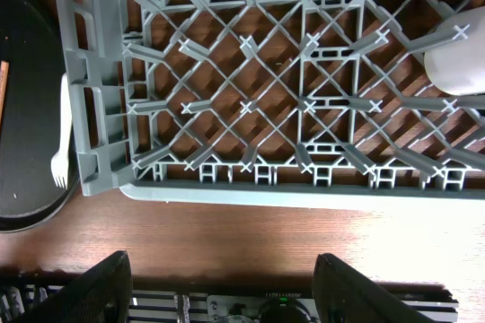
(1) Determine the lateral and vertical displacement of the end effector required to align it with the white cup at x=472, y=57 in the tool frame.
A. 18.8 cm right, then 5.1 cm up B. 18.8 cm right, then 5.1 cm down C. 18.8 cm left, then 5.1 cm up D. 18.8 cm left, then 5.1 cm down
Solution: A
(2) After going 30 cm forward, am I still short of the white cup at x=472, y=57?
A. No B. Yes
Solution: A
